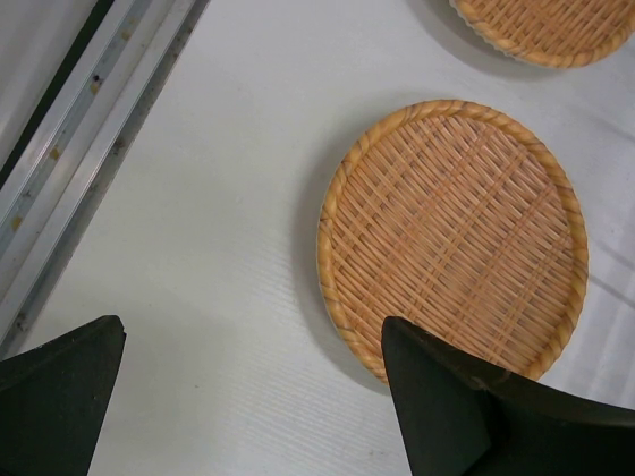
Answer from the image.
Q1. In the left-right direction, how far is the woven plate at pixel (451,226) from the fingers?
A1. 4.3 in to the right.

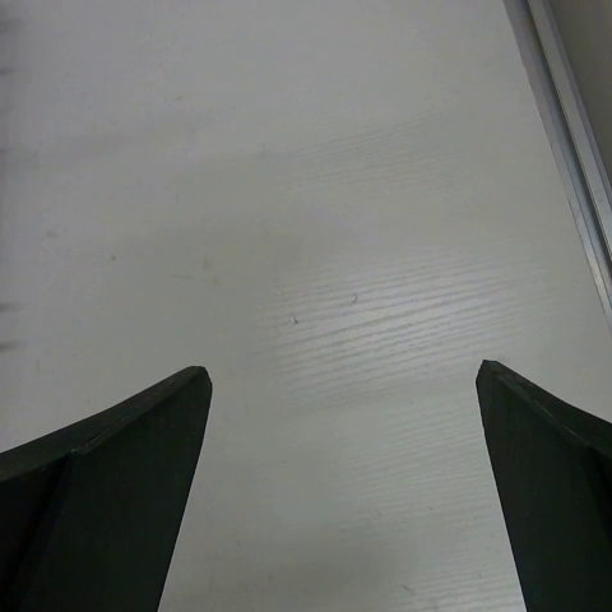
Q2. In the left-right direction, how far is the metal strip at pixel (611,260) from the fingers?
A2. 6.4 in to the right.

